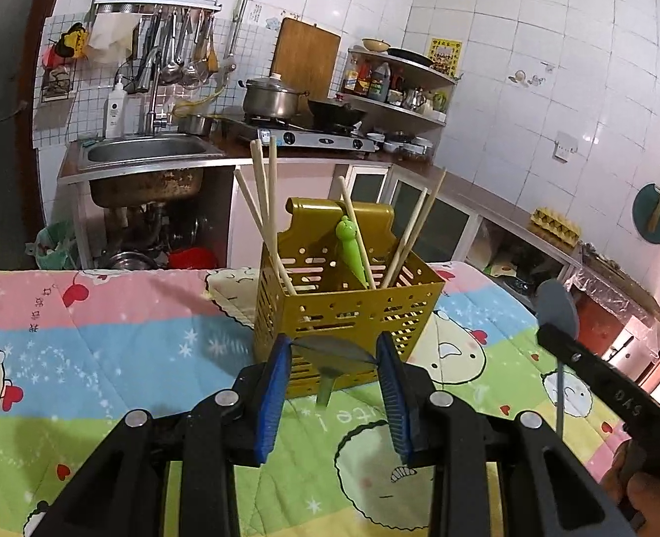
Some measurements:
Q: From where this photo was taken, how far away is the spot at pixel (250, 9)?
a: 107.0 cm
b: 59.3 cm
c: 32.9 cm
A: a: 107.0 cm
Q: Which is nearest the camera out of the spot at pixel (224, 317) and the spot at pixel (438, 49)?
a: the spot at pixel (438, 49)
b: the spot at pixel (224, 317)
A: b: the spot at pixel (224, 317)
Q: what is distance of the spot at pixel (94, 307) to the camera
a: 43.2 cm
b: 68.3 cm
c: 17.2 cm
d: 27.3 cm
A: d: 27.3 cm
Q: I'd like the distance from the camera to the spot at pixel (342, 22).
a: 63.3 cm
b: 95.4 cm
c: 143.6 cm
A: c: 143.6 cm
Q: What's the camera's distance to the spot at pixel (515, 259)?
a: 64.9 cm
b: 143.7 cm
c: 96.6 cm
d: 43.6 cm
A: b: 143.7 cm
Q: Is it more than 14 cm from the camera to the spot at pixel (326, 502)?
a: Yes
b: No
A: a: Yes
